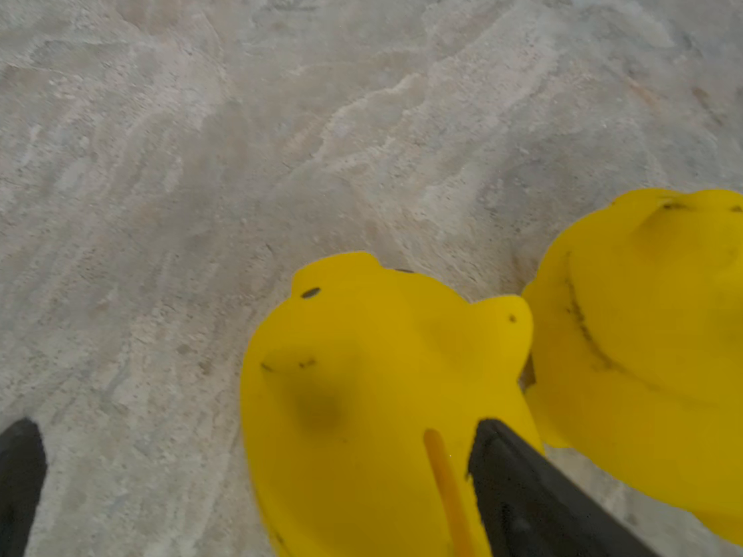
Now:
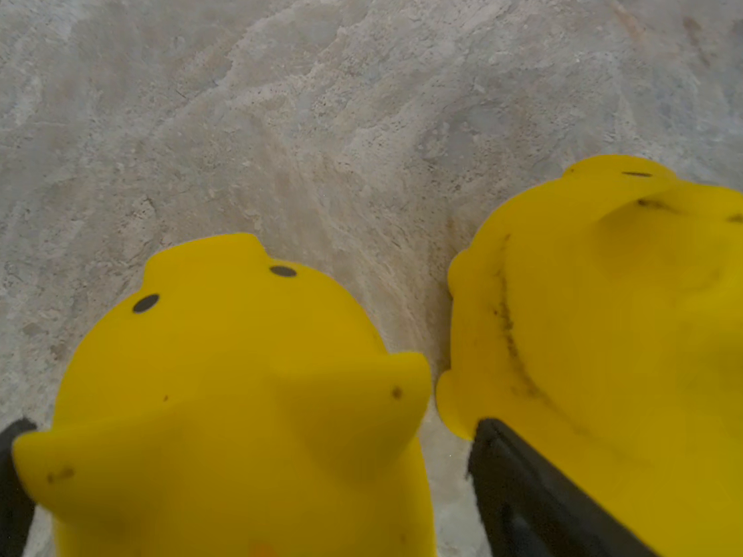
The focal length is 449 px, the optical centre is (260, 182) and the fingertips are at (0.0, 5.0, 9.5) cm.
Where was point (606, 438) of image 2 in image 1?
[674, 389]
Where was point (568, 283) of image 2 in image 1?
[623, 277]
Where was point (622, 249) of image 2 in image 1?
[659, 244]
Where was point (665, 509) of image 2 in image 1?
[732, 441]
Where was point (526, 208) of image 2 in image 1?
[580, 231]
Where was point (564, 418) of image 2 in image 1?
[638, 380]
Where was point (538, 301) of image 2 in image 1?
[601, 294]
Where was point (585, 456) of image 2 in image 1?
[660, 407]
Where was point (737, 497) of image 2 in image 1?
out of view
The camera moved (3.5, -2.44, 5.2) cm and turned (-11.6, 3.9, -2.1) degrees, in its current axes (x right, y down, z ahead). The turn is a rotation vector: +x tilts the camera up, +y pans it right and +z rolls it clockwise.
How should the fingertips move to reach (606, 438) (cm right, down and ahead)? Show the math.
Match in image 1: (674, 389)
Lens distortion: small
With the camera's turn undone = (674, 389) rotated by (11.6, -3.9, 2.1) degrees = (591, 291)
Disparity in y = 291 - 438 = -147 px
Pixels from centre = 291 - 182 = 109 px
Depth = (focal length × move down - pixels from centre × move ahead) / disparity = (449 × (-2.44) - 109 × 5.2) / (-147) = (-1095.56 - 566.8) / (-147) = -1662.36 / (-147) = 11.3 cm
Right of the camera ≈ 8.7 cm
Down from the camera ≈ 6.0 cm
From the fingertips = (right, down, depth) - fingertips = (8.7, 6.0, 11.3) - (0.0, 5.0, 9.5) = (8.7, 1.0, 1.8) cm
Between the fingers? no
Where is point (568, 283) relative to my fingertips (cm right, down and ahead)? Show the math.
Match in image 1: (623, 277)
Lens distortion: small
With the camera's turn undone = (623, 277) rotated by (11.6, -3.9, 2.1) degrees = (566, 194)
Disparity in y = 194 - 283 = -89 px
Pixels from centre = 194 - 182 = 12 px
Depth = (focal length × move down - pixels from centre × move ahead) / disparity = (449 × (-2.44) - 12 × 5.2) / (-89) = (-1095.56 - 62.4) / (-89) = -1157.96 / (-89) = 13.0 cm
Right of the camera ≈ 9.0 cm
Down from the camera ≈ 2.7 cm
From the fingertips = (right, down, depth) - fingertips = (9.0, 2.7, 13.0) - (0.0, 5.0, 9.5) = (9.0, -2.3, 3.5) cm
Between the fingers? no
